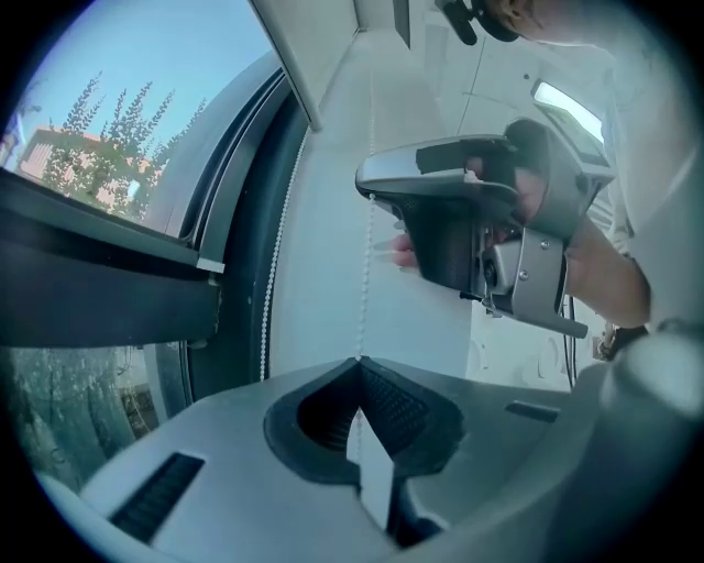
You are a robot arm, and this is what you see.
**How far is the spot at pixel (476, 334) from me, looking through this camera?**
approx. 140.1 cm

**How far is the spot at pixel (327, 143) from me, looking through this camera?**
approx. 21.7 cm

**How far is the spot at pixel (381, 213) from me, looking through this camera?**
approx. 18.5 cm

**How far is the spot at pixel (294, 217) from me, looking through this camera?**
approx. 20.6 cm

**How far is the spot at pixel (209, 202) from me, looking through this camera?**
approx. 13.4 cm

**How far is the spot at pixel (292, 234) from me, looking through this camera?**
approx. 20.3 cm

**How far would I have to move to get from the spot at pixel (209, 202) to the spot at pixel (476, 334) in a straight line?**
approx. 198.2 cm

